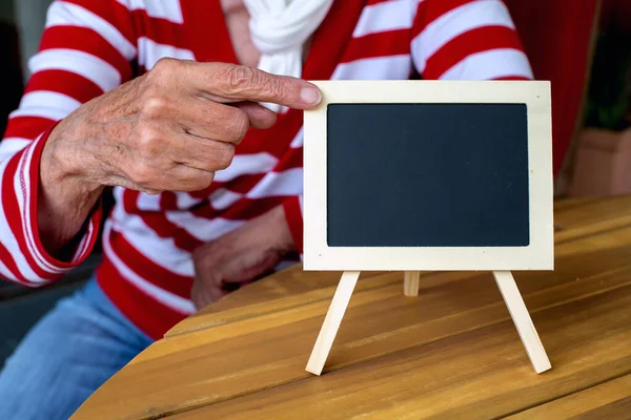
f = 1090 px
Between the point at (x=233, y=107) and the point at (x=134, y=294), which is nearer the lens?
point at (x=233, y=107)

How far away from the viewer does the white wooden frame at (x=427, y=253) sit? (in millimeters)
655

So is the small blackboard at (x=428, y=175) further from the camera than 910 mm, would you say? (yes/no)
No

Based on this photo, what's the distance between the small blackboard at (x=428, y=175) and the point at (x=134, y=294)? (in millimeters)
414

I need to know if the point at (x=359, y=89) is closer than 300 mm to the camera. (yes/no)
No

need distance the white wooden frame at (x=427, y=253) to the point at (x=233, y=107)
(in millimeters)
153

